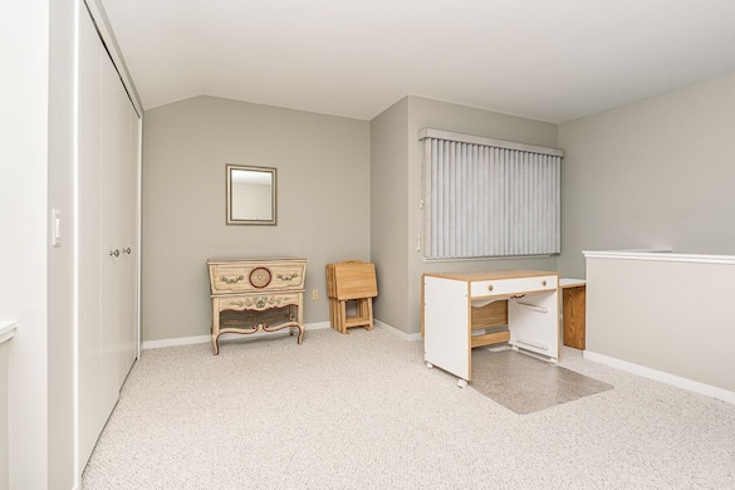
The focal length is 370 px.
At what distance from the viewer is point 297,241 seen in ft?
13.2

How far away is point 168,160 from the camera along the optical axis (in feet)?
11.5

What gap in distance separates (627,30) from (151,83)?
352 centimetres

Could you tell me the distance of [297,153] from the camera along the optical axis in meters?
4.01

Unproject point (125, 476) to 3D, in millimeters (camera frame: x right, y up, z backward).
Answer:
(-1049, -1003, -1621)

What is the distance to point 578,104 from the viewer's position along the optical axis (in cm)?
388

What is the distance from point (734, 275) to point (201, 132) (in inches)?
171

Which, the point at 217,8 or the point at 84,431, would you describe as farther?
the point at 217,8

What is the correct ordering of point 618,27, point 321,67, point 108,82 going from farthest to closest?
1. point 321,67
2. point 618,27
3. point 108,82

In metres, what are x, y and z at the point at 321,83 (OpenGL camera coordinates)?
(-0.42, 1.47, -3.33)

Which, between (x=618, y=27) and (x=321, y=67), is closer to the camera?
(x=618, y=27)

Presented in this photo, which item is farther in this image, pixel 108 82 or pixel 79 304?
pixel 108 82

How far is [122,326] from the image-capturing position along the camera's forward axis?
249 cm

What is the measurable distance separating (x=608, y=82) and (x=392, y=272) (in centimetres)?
269

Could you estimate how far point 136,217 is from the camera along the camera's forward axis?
3043mm

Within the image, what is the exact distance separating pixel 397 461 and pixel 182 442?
1081 millimetres

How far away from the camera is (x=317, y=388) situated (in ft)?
8.32

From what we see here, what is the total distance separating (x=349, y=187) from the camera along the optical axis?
4.29 metres

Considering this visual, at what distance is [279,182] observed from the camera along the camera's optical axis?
394 centimetres

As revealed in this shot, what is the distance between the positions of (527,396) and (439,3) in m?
2.52

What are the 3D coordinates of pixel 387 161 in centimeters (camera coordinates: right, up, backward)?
(22, 92, -402)

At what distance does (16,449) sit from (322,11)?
2.49 m

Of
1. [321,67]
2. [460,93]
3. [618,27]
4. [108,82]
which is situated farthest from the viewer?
[460,93]
